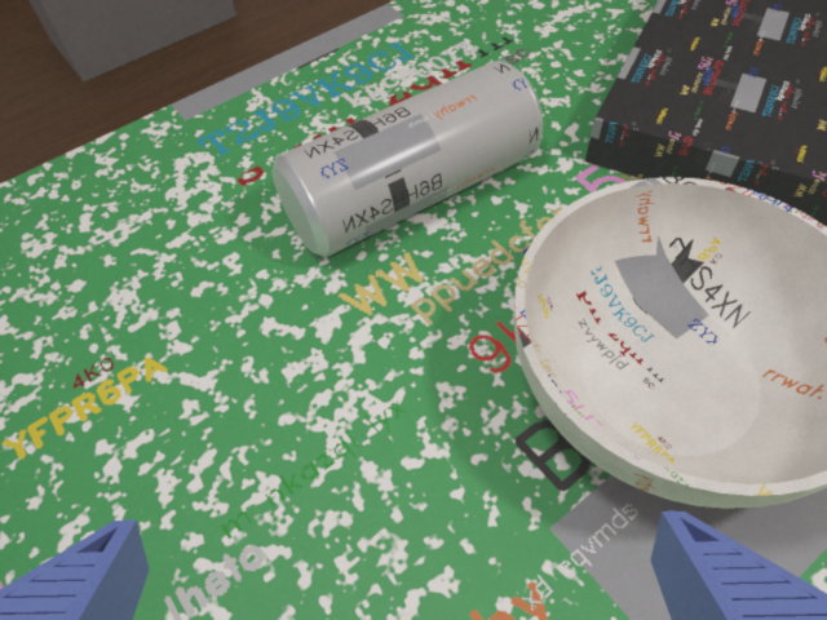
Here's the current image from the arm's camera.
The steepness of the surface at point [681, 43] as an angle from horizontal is 0 deg.
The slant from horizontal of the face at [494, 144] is 70 deg.
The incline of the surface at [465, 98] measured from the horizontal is 11 deg.
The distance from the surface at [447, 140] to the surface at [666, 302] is 128mm.
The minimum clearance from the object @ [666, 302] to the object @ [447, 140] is 64mm.
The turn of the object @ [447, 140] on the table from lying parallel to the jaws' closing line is 31 deg.
